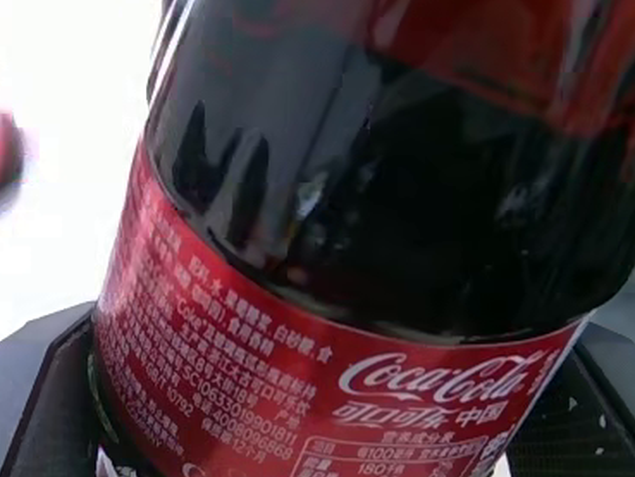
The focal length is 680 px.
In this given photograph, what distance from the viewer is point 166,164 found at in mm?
60

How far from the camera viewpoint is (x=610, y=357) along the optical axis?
0.076 metres

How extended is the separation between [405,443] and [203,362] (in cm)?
2.0

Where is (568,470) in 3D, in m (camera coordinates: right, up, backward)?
(0.026, -0.025, -0.074)

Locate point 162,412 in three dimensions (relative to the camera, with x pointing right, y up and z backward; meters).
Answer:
(-0.015, -0.017, -0.064)

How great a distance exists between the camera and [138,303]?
64 mm

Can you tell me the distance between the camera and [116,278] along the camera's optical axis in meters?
0.069

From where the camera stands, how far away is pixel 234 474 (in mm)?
63

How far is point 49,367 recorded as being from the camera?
0.069 metres

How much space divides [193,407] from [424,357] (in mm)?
22

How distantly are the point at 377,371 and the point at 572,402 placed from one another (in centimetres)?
2.9

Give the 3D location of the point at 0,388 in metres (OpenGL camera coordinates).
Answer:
(-0.032, -0.015, -0.065)

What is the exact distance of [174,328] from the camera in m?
0.061

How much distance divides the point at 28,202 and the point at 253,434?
26.1cm

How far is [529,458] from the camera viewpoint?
81mm

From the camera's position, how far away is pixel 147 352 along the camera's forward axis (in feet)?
0.209
